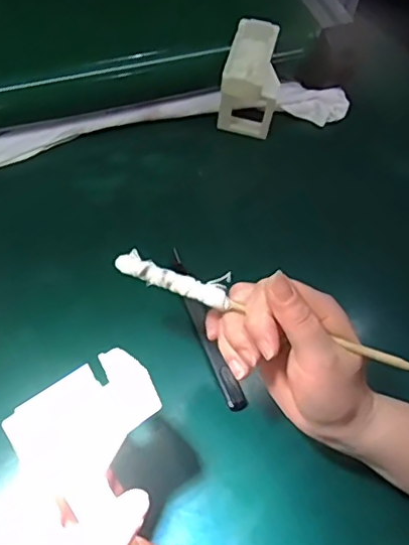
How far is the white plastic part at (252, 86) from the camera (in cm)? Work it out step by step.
Edges: (262, 20), (239, 134)
Actual span ≈ 12.2 cm
Apparent span = √((262 − 239)² + (134 − 20)²) = 116 px
Focal length ≈ 570 px
Depth = focal length × actual span ÷ apparent span = 570 × 12.2 ÷ 116 = 59.9 cm
